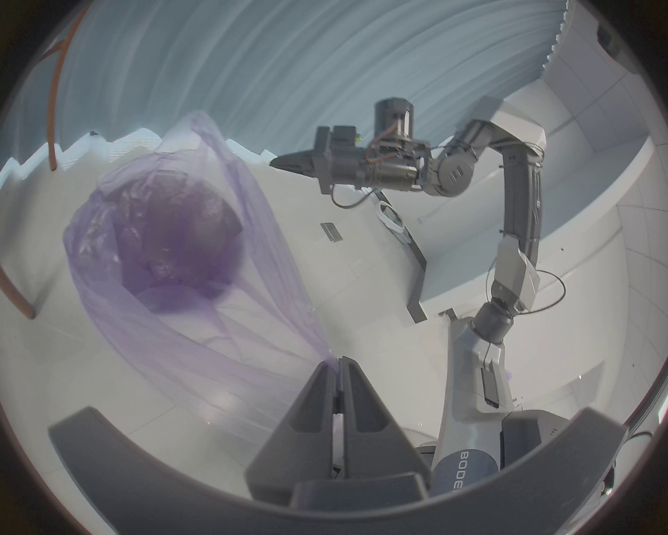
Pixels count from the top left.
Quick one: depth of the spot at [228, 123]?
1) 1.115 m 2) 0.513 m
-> 2
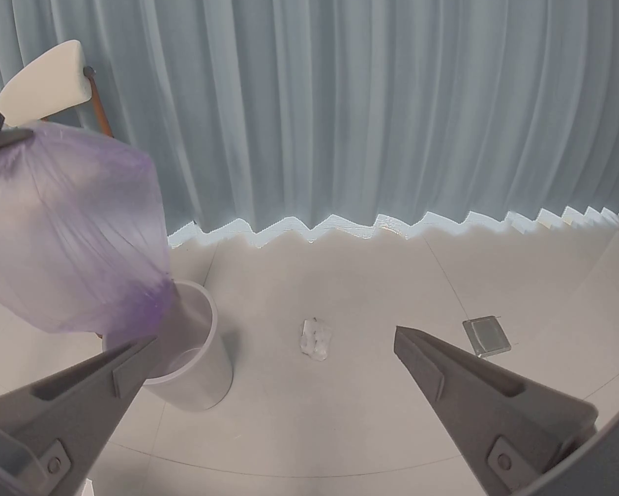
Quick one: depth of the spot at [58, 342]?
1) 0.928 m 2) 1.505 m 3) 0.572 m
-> 3
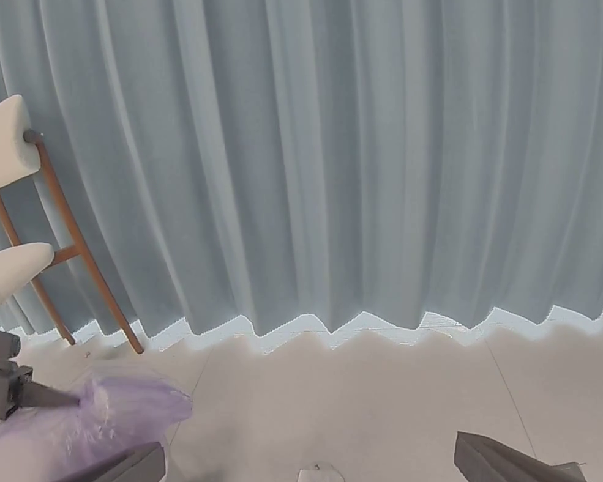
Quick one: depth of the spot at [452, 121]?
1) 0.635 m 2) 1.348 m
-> 1
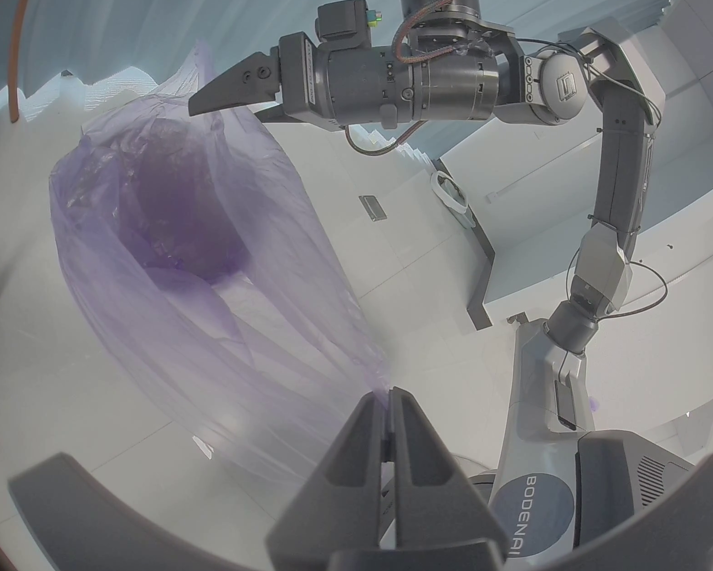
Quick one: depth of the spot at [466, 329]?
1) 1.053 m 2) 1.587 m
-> 1
